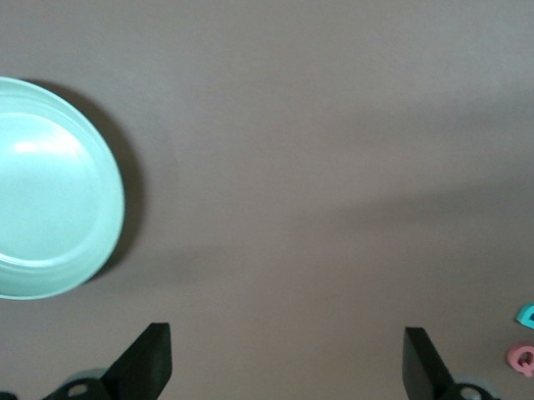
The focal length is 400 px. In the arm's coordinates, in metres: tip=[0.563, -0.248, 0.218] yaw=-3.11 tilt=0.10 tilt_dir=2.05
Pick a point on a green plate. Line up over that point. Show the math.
Green plate: pixel (44, 202)
Going straight down, the gripper lands at: (291, 218)
Gap right in the image ≈ -0.230 m
Gap up in the image ≈ 0.022 m
Image right, in the arm's axes = (cos(yaw), sin(yaw)) = (cos(-3.11), sin(-3.11)) = (-1.000, -0.032)
Image up, in the arm's axes = (-sin(yaw), cos(yaw)) = (0.032, -1.000)
Move = gap right × image right + gap up × image up = -0.230 × (-1.000, -0.032) + 0.022 × (0.032, -1.000) = (0.231, -0.015) m
New position = tip + move = (0.563, -0.248) + (0.231, -0.015) = (0.794, -0.263) m
Distance to move = √(0.231² + (-0.015)²) = 0.231 m
Lined up before moving (within 0.02 m)? 0.231 ≥ 0.02, so no
